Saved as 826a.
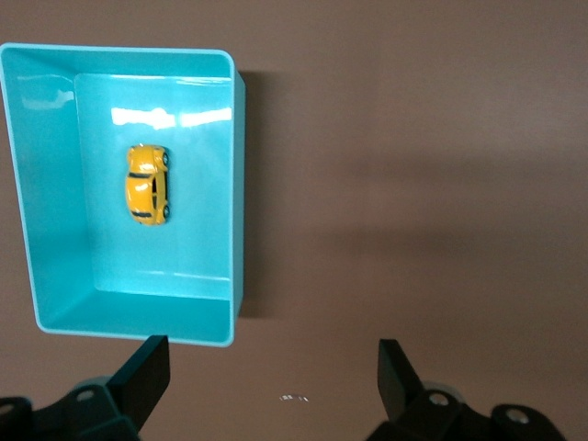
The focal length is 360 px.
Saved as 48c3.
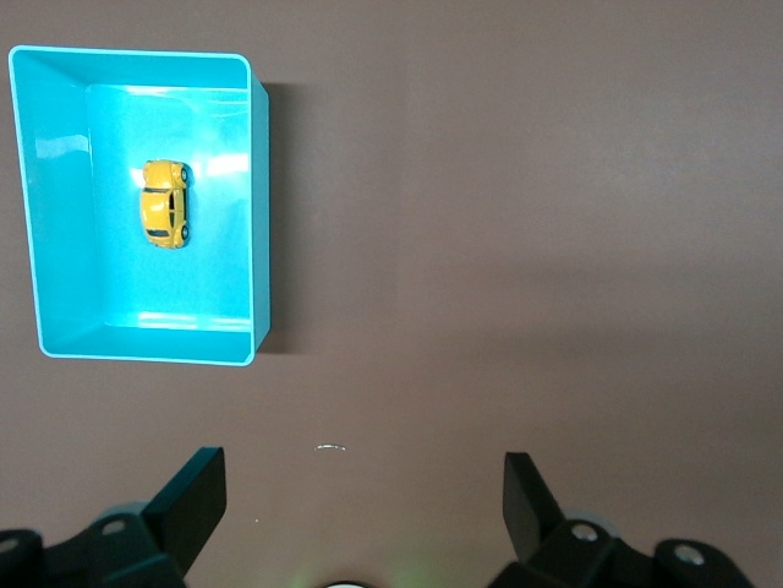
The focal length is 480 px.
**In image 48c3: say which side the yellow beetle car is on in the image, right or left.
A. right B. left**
B

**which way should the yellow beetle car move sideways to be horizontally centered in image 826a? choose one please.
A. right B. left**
A

